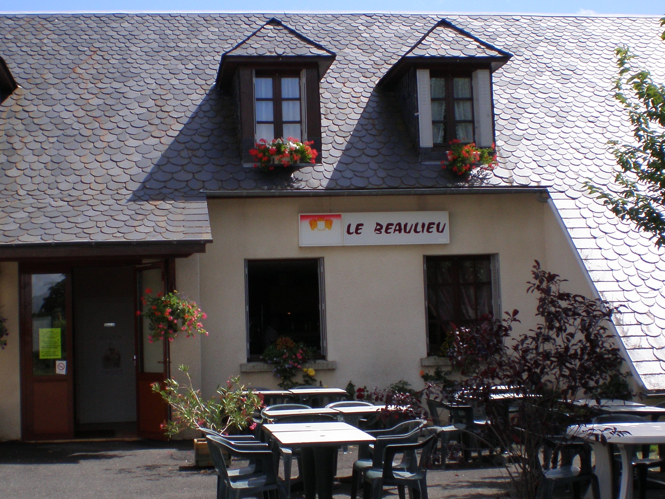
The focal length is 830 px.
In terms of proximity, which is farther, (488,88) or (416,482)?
(488,88)

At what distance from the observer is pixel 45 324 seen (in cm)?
1228

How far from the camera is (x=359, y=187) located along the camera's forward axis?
1270 centimetres

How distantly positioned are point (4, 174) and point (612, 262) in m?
9.14

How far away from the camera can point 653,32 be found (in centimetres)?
1771

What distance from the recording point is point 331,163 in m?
13.1

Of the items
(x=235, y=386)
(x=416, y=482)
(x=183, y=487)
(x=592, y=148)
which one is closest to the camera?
(x=416, y=482)

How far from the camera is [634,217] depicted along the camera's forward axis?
29.3ft

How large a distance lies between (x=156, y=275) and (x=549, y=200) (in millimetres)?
6223

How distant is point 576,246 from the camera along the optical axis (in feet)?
41.4

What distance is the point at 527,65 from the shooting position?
16271 mm

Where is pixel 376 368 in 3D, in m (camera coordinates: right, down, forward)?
(0.67, 1.82, 12.91)

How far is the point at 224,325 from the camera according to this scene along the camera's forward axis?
12515mm

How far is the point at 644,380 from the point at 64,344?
26.5ft

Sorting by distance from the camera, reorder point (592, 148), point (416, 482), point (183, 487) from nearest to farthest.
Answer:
point (416, 482) < point (183, 487) < point (592, 148)

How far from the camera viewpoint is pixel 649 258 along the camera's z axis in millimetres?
12812

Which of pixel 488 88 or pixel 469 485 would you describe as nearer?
pixel 469 485

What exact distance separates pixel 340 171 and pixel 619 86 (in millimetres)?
4652

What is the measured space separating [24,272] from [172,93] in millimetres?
4000

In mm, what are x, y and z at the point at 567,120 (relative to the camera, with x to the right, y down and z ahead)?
(4141, -2275, 14958)

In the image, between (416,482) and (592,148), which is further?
(592,148)

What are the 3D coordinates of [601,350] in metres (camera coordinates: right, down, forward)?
(1.80, 0.68, 5.72)

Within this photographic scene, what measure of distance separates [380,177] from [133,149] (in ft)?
12.7
